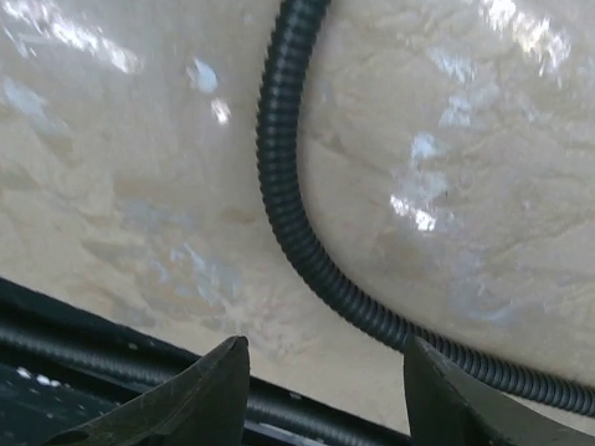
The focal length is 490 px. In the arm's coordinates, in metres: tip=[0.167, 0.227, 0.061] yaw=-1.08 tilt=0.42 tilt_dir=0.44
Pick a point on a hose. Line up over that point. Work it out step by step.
Hose: pixel (304, 4)
Spot straight below the gripper: (324, 286)
Gap right in the image ≈ -0.006 m
Gap up in the image ≈ 0.094 m
Image right, in the arm's axes = (cos(yaw), sin(yaw)) = (cos(-1.08), sin(-1.08)) = (0.471, -0.882)
Image up, in the arm's axes = (-sin(yaw), cos(yaw)) = (0.882, 0.471)
Move = gap right * image right + gap up * image up = -0.006 * (0.471, -0.882) + 0.094 * (0.882, 0.471) = (0.080, 0.050) m
Target = tip + move = (0.167, 0.227) + (0.080, 0.050) = (0.247, 0.277) m
Distance to move = sqrt(0.080^2 + 0.050^2) = 0.094 m
Lined up before the move (within 0.02 m)? 0.094 >= 0.02, so no
